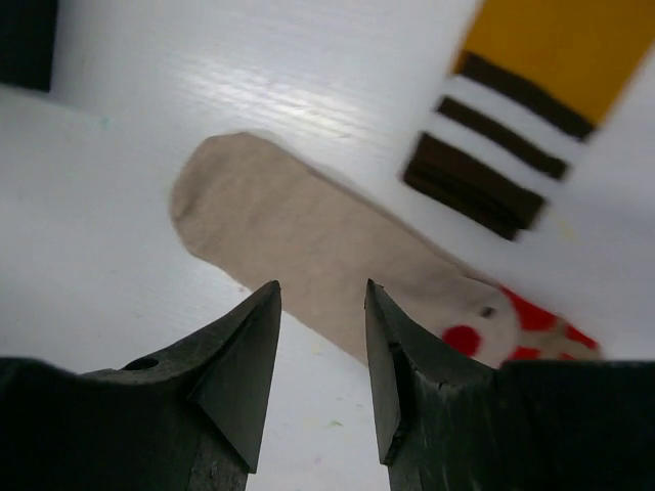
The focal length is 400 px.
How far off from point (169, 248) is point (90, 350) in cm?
10.0

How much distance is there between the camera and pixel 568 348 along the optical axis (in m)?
0.211

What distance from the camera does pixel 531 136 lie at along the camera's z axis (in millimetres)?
194

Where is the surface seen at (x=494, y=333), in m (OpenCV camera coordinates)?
(0.087, 0.050, 0.220)

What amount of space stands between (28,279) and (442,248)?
27.3 cm

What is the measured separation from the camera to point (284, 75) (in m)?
0.216

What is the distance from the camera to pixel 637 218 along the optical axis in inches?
7.93

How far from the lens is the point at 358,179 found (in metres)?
0.221

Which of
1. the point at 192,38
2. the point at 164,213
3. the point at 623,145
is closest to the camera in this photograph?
the point at 623,145

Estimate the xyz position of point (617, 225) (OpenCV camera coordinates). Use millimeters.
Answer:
(144, -9, 204)

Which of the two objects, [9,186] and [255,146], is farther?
[9,186]

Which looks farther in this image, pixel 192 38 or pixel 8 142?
pixel 8 142

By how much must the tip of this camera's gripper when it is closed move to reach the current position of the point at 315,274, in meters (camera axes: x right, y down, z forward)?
(-0.006, 0.000, 0.086)

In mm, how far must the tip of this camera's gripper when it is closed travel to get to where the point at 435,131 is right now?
105

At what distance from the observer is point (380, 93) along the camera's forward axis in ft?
0.688

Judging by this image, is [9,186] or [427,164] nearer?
[427,164]

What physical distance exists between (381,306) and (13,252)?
0.900 feet

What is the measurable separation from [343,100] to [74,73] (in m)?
0.162

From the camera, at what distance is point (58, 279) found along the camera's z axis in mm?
266

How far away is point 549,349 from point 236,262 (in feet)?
0.593

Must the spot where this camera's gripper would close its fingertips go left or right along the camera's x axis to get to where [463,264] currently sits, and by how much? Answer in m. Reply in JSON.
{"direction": "right", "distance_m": 0.075}

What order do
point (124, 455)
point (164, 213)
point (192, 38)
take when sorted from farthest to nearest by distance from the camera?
point (164, 213), point (192, 38), point (124, 455)

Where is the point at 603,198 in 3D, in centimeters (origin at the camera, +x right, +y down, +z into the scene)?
(13.6, -2.3, 20.2)

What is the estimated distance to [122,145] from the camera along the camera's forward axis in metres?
0.239

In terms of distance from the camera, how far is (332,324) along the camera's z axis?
240 millimetres

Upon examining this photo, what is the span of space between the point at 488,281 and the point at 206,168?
17.2 centimetres

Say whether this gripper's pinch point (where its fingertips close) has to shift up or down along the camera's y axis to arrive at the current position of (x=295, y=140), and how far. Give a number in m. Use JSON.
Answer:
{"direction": "up", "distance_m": 0.075}
